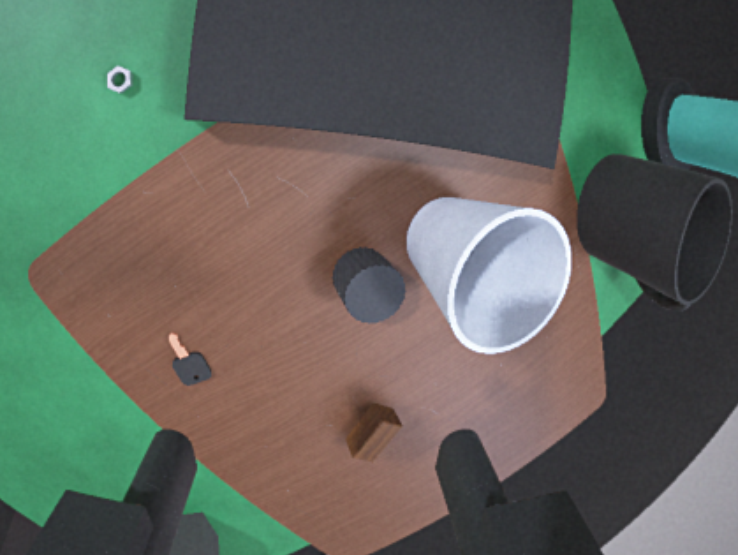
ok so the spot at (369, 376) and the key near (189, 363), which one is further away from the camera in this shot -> the spot at (369, 376)
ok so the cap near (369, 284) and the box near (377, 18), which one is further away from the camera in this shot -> the cap
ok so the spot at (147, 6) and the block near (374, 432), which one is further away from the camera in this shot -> the block near (374, 432)
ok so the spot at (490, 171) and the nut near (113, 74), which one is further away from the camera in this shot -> the spot at (490, 171)
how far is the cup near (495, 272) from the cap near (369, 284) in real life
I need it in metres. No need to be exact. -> about 0.09 metres
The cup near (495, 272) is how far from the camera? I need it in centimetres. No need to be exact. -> about 25 centimetres
